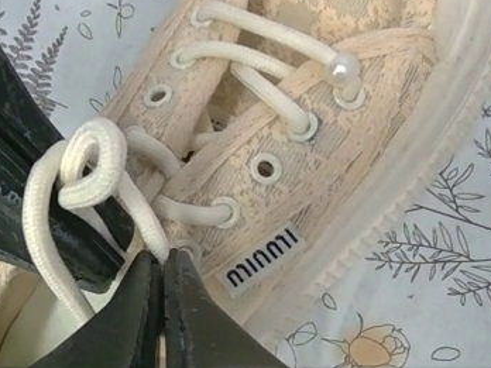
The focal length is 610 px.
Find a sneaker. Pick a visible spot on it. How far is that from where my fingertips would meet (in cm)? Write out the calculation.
Where the fingertips would meet: at (163, 265), depth ≈ 14.9 cm
Sneaker: at (282, 123), depth ≈ 16.7 cm
Ahead = object depth − fingertip depth = 16.7 − 14.9 = 1.8 cm
Right of the fingertips ≈ 3.3 cm
Down from the fingertips ≈ -3.7 cm
Straight-line distance = √(ahead² + right² + down²) = √(1.8² + 3.3² + (-3.7)²) = 5.3 cm
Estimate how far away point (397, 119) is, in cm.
16.9
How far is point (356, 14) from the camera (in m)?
0.188
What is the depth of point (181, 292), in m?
0.113
